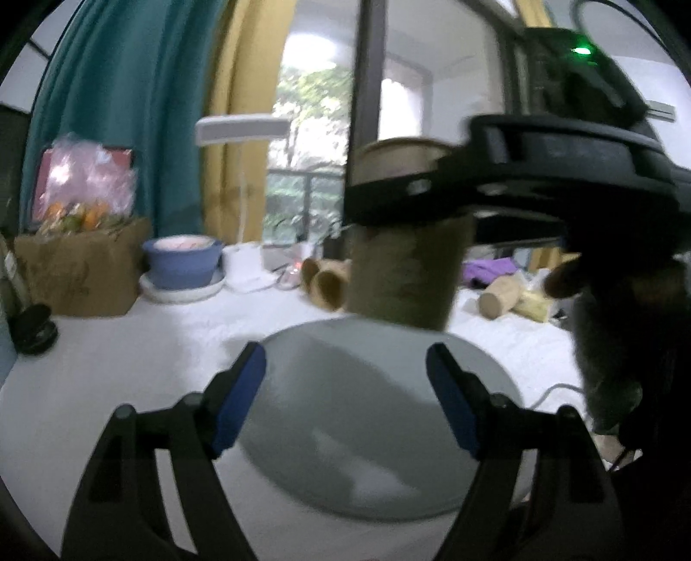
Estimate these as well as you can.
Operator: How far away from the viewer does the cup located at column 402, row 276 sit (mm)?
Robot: Approximately 103mm.
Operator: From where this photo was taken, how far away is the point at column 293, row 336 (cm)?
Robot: The point at column 293, row 336 sits about 33.8cm away.
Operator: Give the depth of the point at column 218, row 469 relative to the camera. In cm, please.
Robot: Somewhere near 13.4cm.
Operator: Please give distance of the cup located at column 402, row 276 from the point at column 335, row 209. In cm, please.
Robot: roughly 69.6cm
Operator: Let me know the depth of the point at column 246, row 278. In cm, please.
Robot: Its depth is about 50.9cm.
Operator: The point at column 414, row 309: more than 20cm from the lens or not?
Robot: Nope
